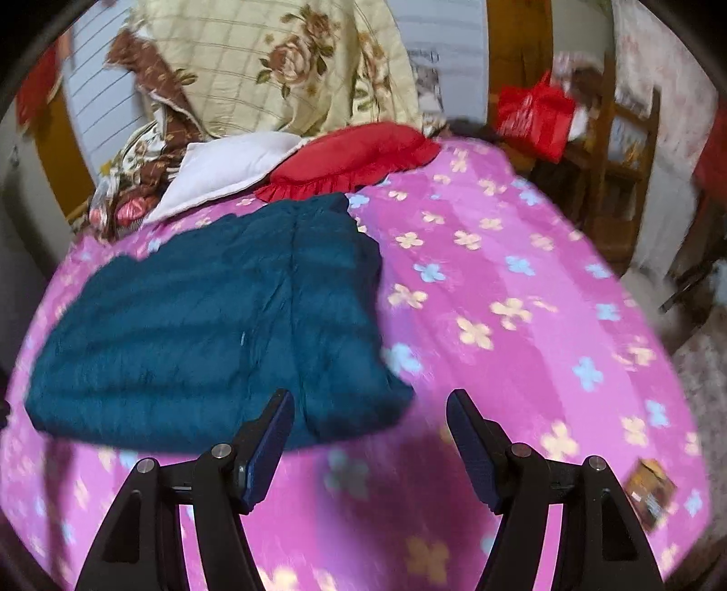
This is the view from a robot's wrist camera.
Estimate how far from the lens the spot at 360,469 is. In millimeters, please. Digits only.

200

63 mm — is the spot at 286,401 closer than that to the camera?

No.

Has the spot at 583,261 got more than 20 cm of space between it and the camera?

Yes.

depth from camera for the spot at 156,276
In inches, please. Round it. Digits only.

9

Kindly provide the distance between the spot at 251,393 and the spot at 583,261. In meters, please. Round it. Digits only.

0.46

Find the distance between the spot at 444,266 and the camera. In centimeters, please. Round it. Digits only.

34

